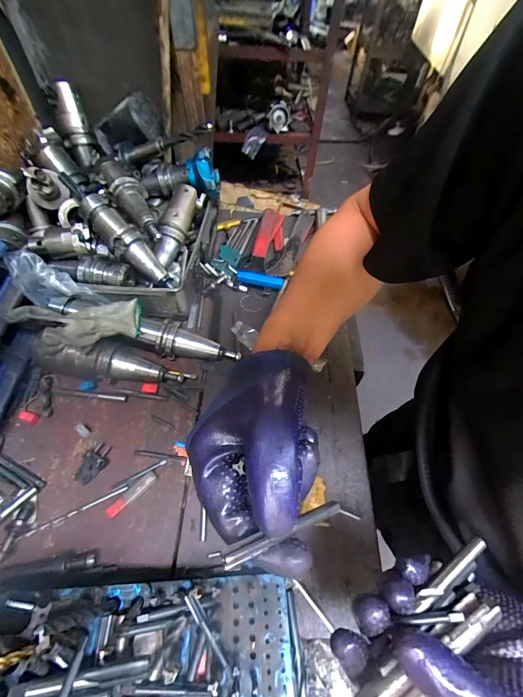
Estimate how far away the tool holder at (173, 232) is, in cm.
58.1
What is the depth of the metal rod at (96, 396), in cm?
48.8
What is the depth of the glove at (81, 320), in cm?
45.5
